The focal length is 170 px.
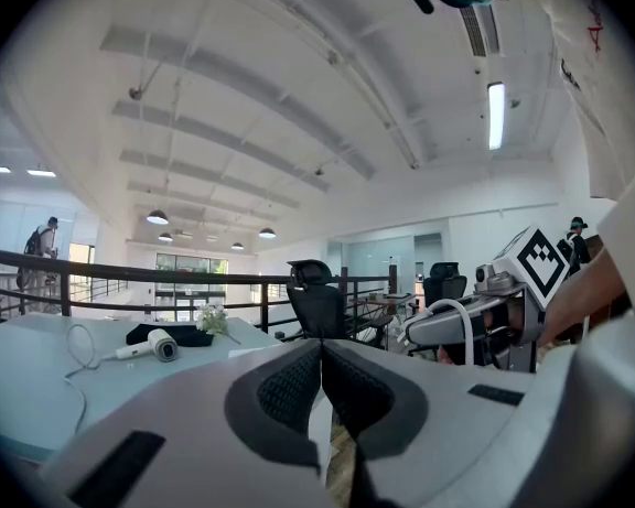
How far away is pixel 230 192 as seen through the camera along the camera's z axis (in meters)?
4.714

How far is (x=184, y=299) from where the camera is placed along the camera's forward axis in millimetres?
5363

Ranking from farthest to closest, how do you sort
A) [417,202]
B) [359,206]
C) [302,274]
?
[359,206] → [417,202] → [302,274]

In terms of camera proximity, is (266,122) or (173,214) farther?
(173,214)

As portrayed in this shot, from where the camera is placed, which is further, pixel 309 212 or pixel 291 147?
pixel 309 212

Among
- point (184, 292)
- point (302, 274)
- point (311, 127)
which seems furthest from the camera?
point (184, 292)

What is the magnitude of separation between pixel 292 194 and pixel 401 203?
3.422 metres

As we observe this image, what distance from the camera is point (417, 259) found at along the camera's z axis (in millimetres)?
4755

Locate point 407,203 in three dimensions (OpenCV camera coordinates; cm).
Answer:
(199.9, -113.9, 335.8)

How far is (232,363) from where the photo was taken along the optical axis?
2.60 inches

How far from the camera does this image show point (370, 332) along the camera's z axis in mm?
2558

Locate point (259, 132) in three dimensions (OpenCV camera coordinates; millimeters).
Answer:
(-1172, -2455, 2837)

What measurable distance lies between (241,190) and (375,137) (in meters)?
3.874

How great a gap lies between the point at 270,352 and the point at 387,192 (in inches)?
169.36

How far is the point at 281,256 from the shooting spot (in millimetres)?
6355

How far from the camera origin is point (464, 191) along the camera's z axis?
8.259 ft

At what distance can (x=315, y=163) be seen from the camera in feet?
12.689

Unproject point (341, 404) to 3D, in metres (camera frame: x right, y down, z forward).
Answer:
(0.014, 0.089, 0.077)

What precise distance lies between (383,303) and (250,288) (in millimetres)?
6091

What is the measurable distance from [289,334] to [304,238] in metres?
3.293

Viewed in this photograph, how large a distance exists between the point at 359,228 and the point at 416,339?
419.8 centimetres

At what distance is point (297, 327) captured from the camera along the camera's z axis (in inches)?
119.45

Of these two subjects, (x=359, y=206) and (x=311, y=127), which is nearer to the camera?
(x=311, y=127)
